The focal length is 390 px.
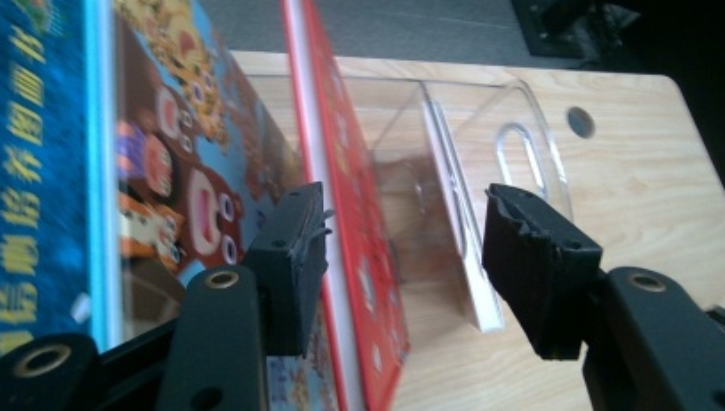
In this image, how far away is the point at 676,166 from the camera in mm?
570

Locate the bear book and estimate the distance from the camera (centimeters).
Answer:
(187,173), 13.2 centimeters

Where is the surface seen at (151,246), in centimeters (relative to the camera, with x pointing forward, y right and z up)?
(10.4, -5.6, -1.1)

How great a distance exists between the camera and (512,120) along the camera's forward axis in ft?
1.074

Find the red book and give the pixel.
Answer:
(347, 216)

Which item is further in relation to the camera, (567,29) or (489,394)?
(567,29)

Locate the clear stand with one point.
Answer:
(489, 128)

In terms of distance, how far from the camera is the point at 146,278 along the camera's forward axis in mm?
99

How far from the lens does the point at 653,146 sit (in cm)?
56.6

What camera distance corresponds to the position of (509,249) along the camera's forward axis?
0.294 feet

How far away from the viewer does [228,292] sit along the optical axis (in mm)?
65

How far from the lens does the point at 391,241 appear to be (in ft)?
1.262

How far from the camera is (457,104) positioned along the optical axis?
0.339m

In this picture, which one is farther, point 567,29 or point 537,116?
point 567,29

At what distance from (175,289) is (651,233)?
594 mm

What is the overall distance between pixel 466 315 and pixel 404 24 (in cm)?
125.1

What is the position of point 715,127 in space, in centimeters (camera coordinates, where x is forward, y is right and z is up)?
(114.4, 106.6, 23.7)

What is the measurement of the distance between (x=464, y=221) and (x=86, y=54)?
0.740 feet

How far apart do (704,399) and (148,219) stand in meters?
0.116

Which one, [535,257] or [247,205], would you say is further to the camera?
[247,205]
